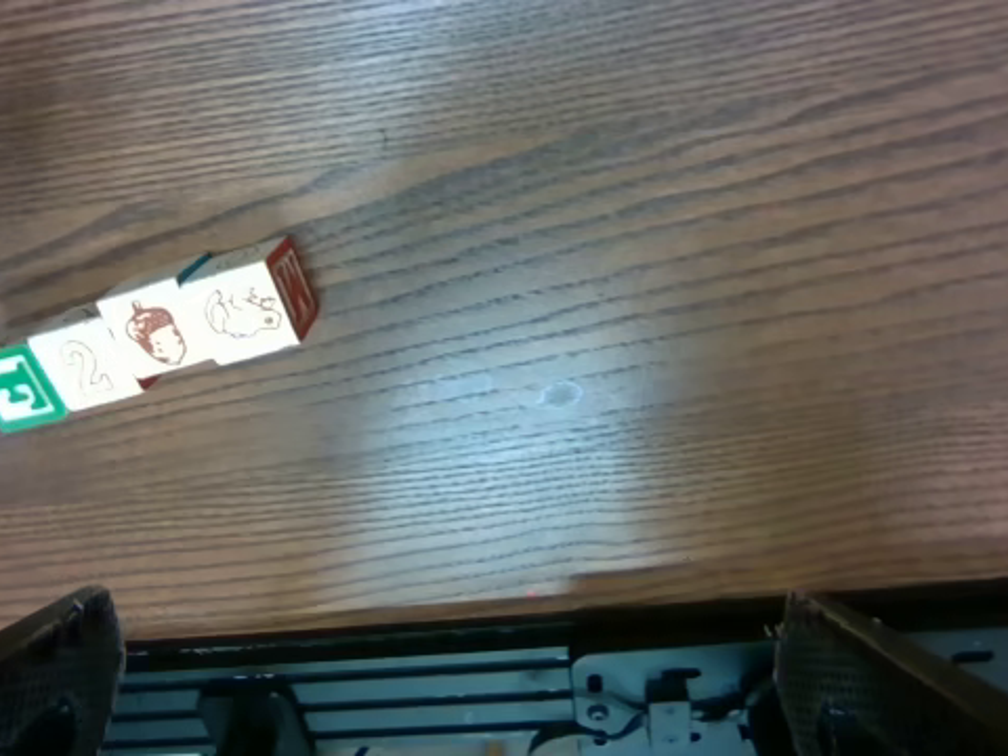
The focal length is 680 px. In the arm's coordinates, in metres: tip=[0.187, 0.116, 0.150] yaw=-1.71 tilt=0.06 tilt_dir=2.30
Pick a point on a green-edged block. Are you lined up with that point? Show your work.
Green-edged block: pixel (5, 379)
Spot straight below the gripper: (466, 266)
Error right in the picture ≈ -0.159 m
Error up in the picture ≈ -0.033 m
Picture right, in the arm's axes = (cos(yaw), sin(yaw)) = (cos(-1.71), sin(-1.71)) = (-0.139, -0.990)
Picture up, in the arm's axes = (-sin(yaw), cos(yaw)) = (0.990, -0.139)
Move = error right × picture right + error up × picture up = -0.159 × (-0.139, -0.990) + (-0.033) × (0.990, -0.139) = (-0.011, 0.162) m
Goal = tip + move = (0.187, 0.116) + (-0.011, 0.162) = (0.176, 0.278) m
Distance to move = √((-0.011)² + 0.162²) = 0.162 m
Lined up (within 0.02 m)? 0.162 ≥ 0.02, so no
